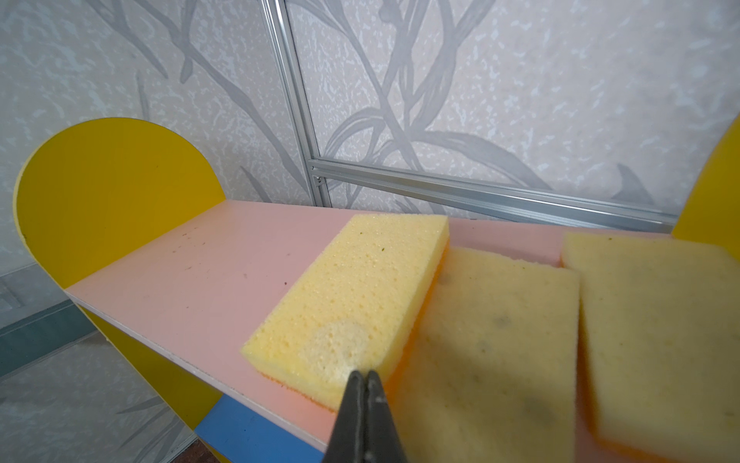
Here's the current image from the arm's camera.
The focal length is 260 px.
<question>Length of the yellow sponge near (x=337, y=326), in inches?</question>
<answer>4.6 in</answer>
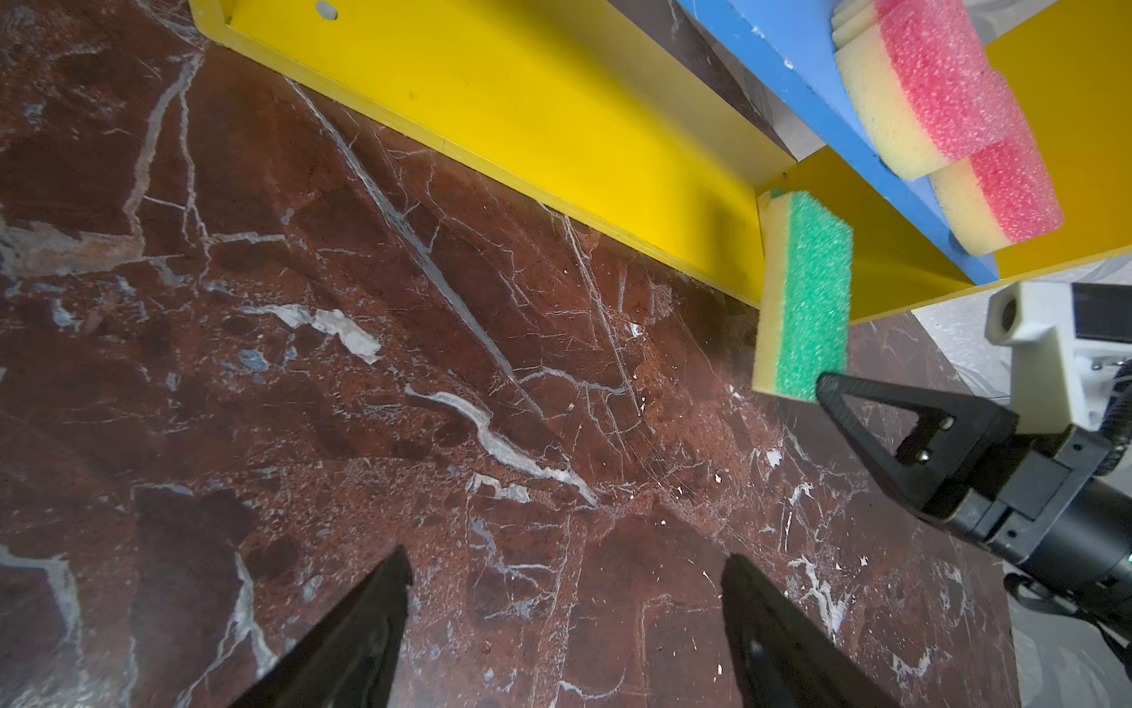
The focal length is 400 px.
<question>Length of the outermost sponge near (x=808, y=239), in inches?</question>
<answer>4.9 in</answer>
